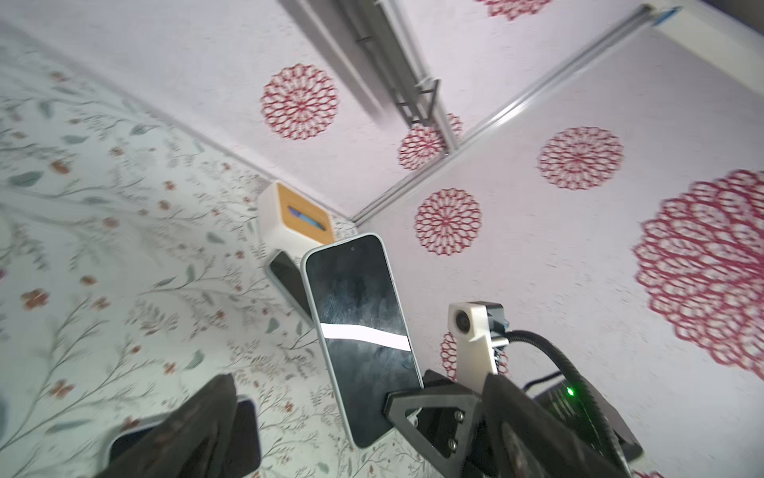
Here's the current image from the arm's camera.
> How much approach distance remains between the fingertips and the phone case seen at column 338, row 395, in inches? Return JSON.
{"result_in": 2.3}
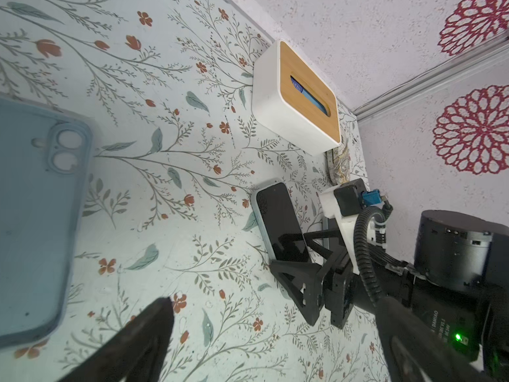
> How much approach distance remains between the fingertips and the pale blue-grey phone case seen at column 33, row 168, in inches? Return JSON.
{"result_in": 3.3}
